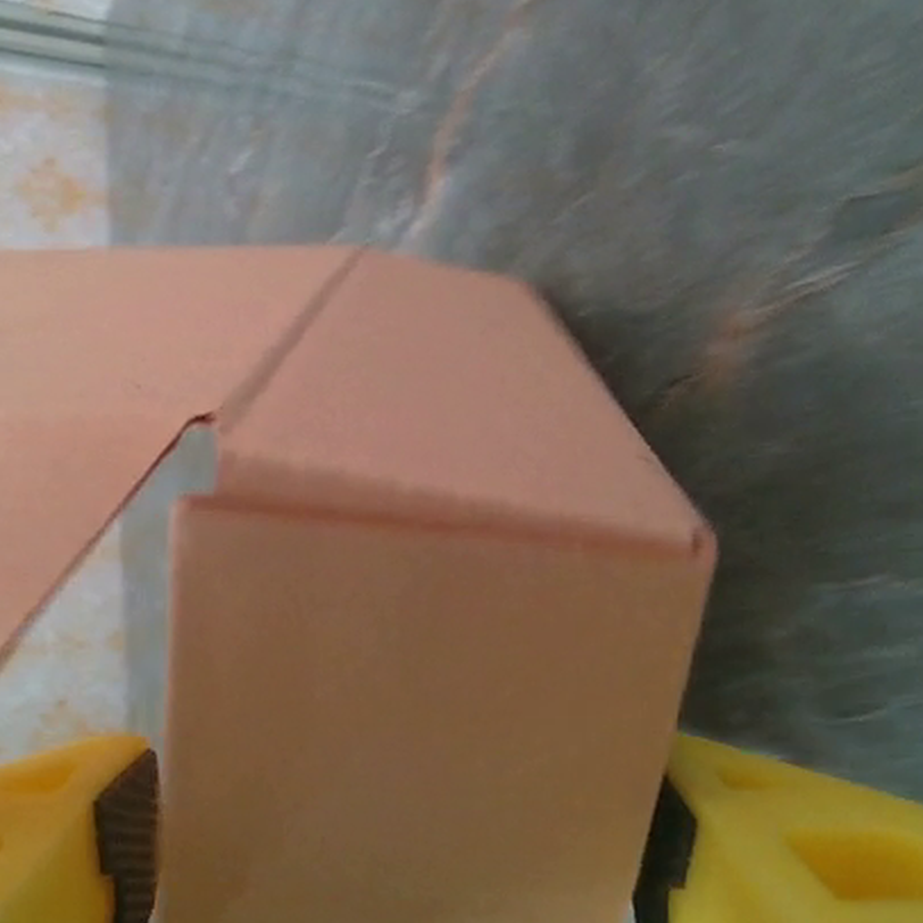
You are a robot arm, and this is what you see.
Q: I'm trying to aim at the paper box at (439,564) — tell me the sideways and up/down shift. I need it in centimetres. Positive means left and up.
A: [-0.4, +3.1]
